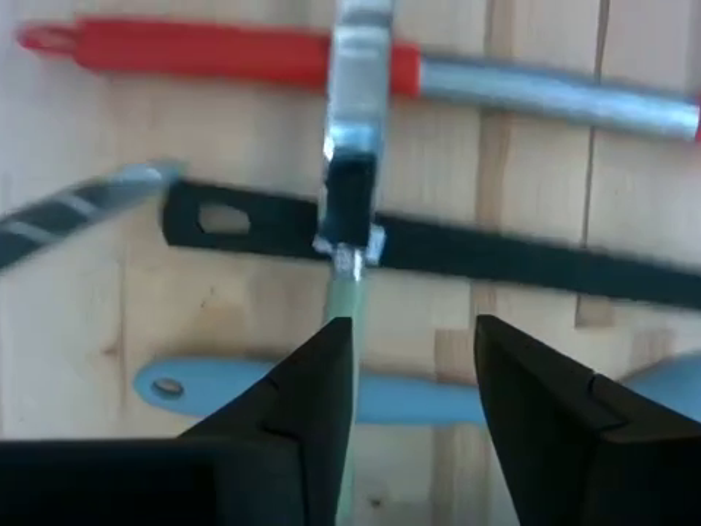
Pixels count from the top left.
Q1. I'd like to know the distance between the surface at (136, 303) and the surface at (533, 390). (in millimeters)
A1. 155

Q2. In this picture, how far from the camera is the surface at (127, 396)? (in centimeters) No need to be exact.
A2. 19

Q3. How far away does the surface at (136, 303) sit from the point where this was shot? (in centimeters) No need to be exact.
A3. 18

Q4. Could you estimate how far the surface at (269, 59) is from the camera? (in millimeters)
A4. 156

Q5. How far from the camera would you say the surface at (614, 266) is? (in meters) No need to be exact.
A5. 0.18

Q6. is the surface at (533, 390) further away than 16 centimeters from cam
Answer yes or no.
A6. No

